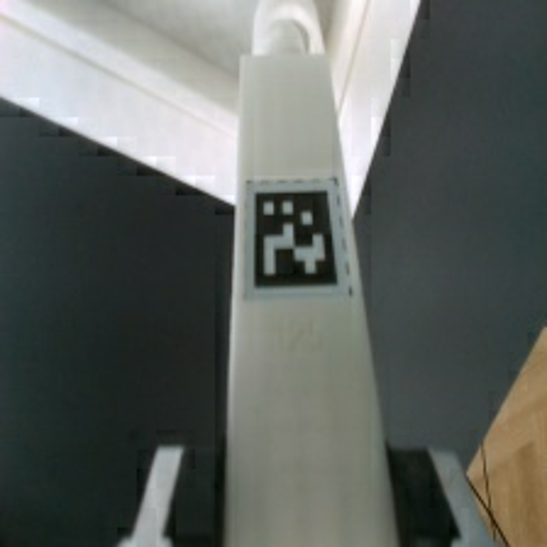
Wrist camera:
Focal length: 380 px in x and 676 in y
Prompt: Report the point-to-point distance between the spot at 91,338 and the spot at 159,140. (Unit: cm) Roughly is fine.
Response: 12 centimeters.

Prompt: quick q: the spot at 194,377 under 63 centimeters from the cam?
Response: Yes.

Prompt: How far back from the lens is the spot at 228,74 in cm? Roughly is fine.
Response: 20 centimeters.

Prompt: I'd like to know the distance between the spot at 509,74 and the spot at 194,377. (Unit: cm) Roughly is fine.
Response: 22 centimeters.

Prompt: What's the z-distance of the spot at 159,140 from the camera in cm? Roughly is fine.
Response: 18 centimeters.

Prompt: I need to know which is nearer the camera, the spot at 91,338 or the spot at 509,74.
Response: The spot at 509,74.

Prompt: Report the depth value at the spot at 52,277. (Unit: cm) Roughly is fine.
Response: 24 centimeters.

